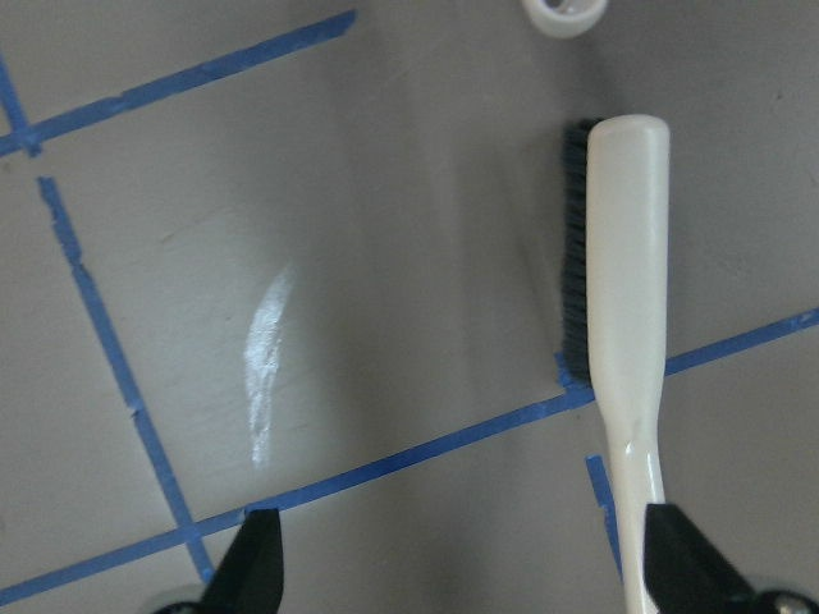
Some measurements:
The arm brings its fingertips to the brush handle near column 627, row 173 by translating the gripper 3.3 inches to the right, 4.2 inches up and 4.7 inches forward.
